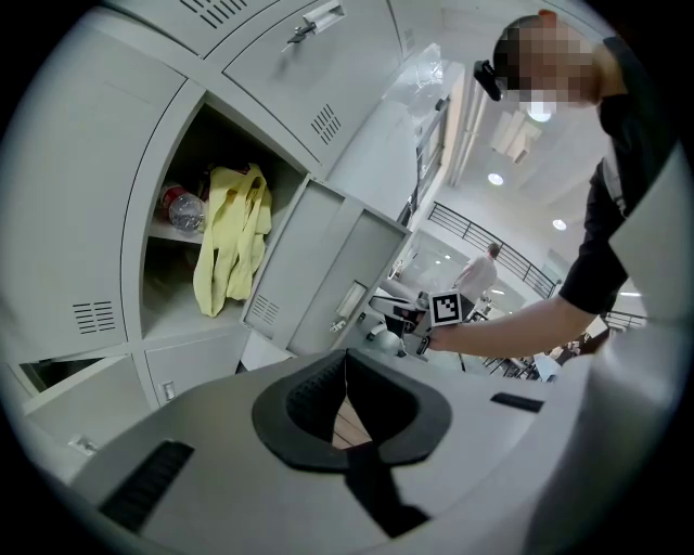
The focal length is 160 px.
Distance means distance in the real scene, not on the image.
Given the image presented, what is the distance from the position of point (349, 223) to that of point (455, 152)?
5.547 meters

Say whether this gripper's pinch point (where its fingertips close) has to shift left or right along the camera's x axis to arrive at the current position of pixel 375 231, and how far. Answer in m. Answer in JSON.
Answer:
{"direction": "right", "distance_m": 0.059}

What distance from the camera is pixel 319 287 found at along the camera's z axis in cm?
36.5

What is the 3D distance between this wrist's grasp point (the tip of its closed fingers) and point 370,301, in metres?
0.269

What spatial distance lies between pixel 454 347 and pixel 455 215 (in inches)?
245.97

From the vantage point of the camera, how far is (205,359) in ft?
1.107

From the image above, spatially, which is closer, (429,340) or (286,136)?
(286,136)

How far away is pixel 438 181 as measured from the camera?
14.140ft

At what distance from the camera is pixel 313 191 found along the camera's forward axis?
0.331 m

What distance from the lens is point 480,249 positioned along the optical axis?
4.650 m

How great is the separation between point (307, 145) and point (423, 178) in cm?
442.3

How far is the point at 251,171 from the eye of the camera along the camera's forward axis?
322 millimetres

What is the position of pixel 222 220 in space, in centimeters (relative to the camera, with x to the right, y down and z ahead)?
(-25.5, -11.2, 28.9)

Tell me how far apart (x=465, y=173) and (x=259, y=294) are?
21.977 feet

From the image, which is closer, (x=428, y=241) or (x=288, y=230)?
(x=288, y=230)

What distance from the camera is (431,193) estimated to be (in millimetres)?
4429

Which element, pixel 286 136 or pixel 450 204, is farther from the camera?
pixel 450 204

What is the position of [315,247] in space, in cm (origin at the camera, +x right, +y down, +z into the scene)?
(-6.4, -5.7, 35.2)

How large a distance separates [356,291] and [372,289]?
3.6cm

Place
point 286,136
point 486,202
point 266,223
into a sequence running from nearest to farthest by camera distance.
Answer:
point 286,136
point 266,223
point 486,202

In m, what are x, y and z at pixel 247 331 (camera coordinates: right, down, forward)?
(-0.295, 0.177, 0.445)

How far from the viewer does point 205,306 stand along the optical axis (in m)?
0.306

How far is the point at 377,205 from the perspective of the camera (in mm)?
556

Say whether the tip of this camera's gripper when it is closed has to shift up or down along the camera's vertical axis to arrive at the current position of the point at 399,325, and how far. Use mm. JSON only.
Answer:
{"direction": "down", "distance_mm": 69}

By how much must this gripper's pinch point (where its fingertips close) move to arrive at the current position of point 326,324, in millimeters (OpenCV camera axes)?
(-49, 68, 268)

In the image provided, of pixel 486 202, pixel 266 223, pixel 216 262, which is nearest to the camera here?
pixel 216 262

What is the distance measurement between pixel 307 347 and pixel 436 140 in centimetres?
503.3
